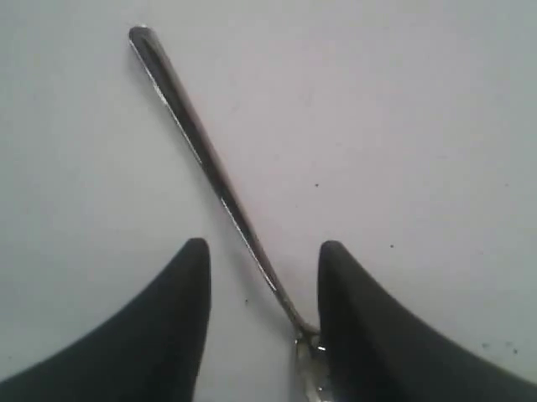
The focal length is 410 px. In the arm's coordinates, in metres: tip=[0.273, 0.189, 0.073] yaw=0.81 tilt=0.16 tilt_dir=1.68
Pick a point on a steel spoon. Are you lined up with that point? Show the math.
Steel spoon: pixel (202, 146)
Where the gripper would land: (247, 215)
Gap right in the image: about -0.020 m
Gap up in the image: about 0.032 m
Image right, in the arm's axes = (cos(yaw), sin(yaw)) = (cos(0.81), sin(0.81)) = (0.689, 0.724)
Image up, in the arm's axes = (-sin(yaw), cos(yaw)) = (-0.724, 0.689)
Move = gap right * image right + gap up * image up = -0.020 * (0.689, 0.724) + 0.032 * (-0.724, 0.689) = (-0.037, 0.008) m
Target = tip + move = (0.273, 0.189) + (-0.037, 0.008) = (0.236, 0.197) m
Distance to move = sqrt((-0.037)^2 + 0.008^2) = 0.038 m
Lined up (within 0.02 m)? 0.038 >= 0.02, so no
